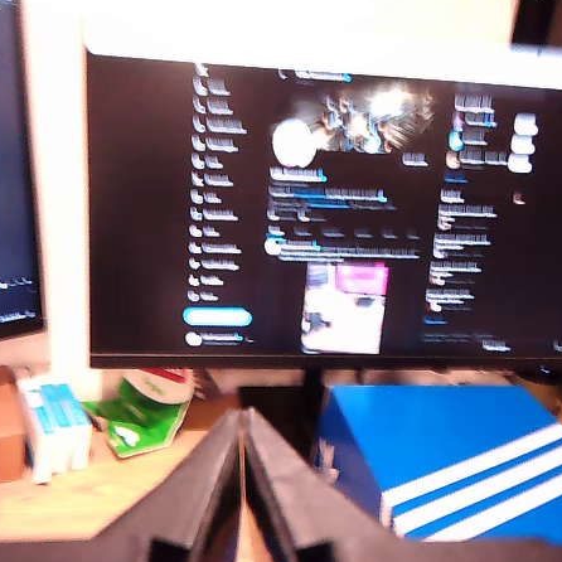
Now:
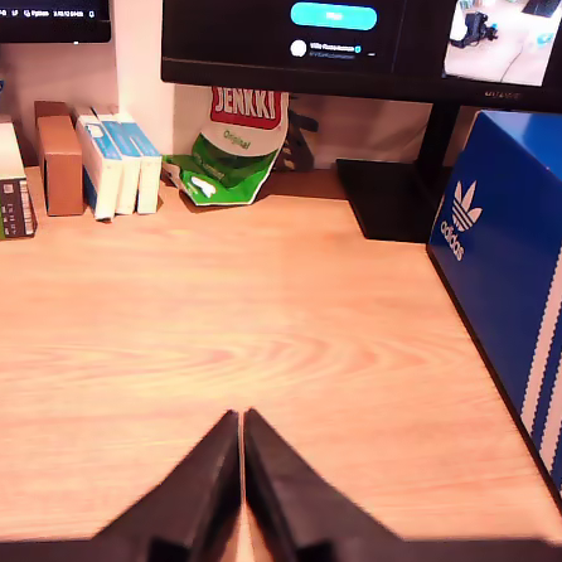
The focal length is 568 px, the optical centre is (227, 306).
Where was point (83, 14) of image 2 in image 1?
[21, 315]
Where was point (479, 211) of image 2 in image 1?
[337, 472]
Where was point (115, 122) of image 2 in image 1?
[49, 385]
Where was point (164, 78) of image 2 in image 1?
[93, 366]
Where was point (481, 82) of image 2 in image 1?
[332, 354]
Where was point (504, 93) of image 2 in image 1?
[352, 359]
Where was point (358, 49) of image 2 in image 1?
[240, 338]
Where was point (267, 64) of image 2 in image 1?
[172, 352]
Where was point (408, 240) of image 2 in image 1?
hidden
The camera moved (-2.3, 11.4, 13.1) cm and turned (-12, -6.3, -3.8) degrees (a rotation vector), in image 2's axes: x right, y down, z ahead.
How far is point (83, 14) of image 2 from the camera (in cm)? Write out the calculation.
Match in image 1: (21, 315)
Lens distortion: small
With the camera's turn undone = (21, 315) rotated by (12, 6.3, 3.8) degrees = (90, 185)
Disparity in y = 185 - 14 = 171 px
Pixels from centre = 185 - 306 = -121 px
Depth = (focal length * move down - pixels from centre * move ahead) / disparity = (568 * 11.4 - (-121) * 13.1) / 171 = (6475.2 - (-1585.1)) / 171 = 8060.3 / 171 = 47.1 cm
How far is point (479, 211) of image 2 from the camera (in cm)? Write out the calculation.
Match in image 1: (337, 472)
Lens distortion: small
With the camera's turn undone = (337, 472) rotated by (12, 6.3, 3.8) degrees = (391, 360)
Disparity in y = 360 - 211 = 149 px
Pixels from centre = 360 - 306 = 54 px
Depth = (focal length * move down - pixels from centre * move ahead) / disparity = (568 * 11.4 - 54 * 13.1) / 149 = (6475.2 - 707.4) / 149 = 5767.8 / 149 = 38.7 cm
